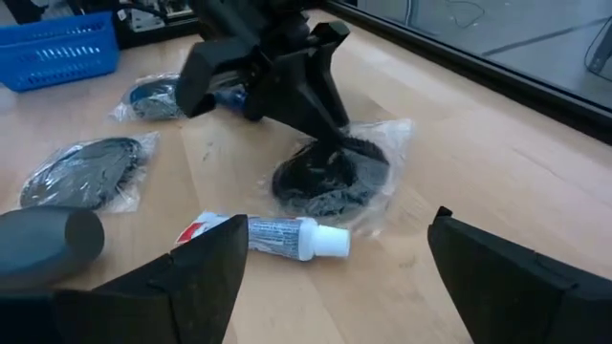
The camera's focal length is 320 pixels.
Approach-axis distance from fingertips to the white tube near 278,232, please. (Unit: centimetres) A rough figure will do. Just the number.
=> 6
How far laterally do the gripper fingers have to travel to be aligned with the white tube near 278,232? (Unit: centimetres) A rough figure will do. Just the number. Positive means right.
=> -3
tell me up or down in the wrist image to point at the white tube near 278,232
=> down
